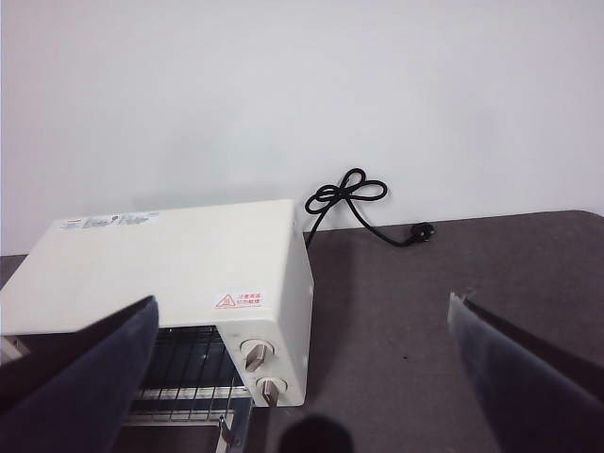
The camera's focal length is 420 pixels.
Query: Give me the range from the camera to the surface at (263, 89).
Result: 66.8 centimetres
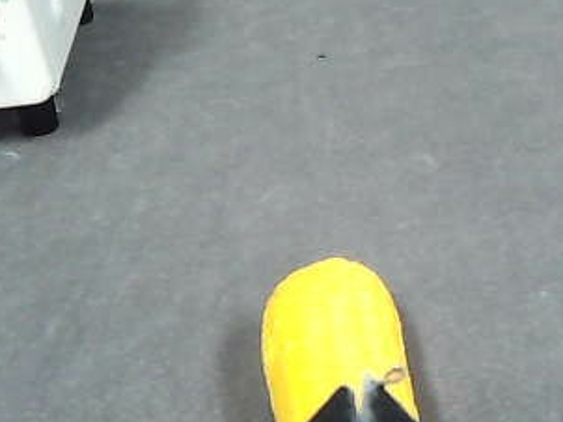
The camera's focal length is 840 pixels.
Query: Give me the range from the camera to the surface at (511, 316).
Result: 30.2 centimetres
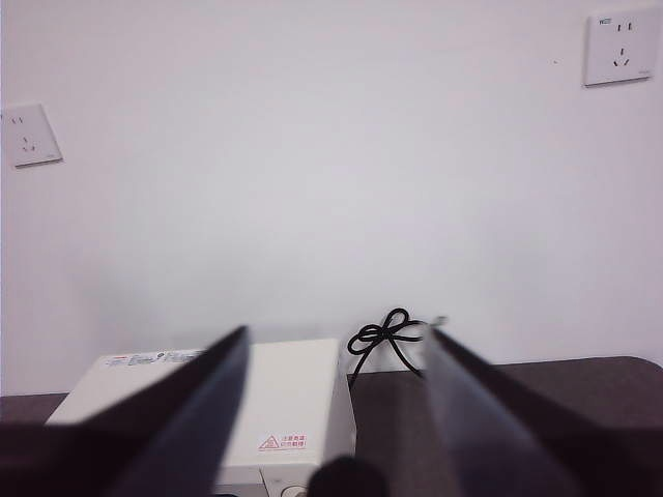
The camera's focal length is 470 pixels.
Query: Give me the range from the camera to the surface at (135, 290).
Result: 85.1 centimetres
